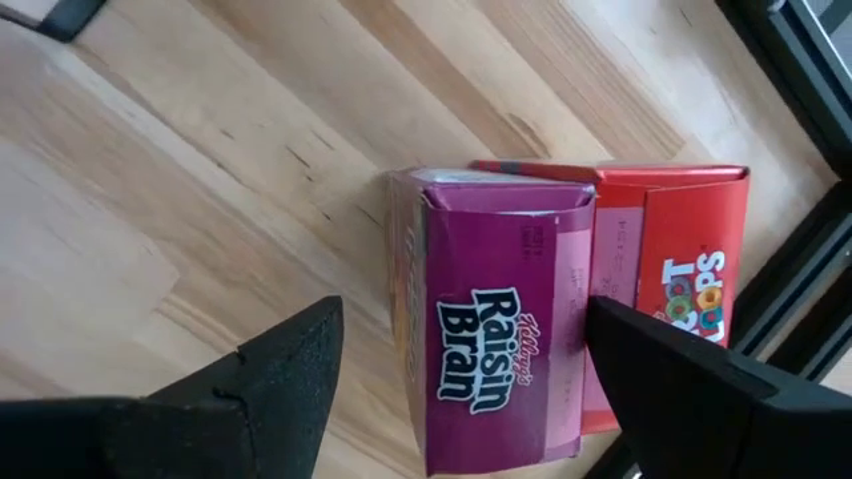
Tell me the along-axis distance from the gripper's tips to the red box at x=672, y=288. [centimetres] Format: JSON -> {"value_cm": 0.8}
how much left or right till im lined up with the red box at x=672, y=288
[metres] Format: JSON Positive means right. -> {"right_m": 0.053}
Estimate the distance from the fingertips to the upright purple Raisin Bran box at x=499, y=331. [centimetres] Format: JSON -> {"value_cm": 1.2}
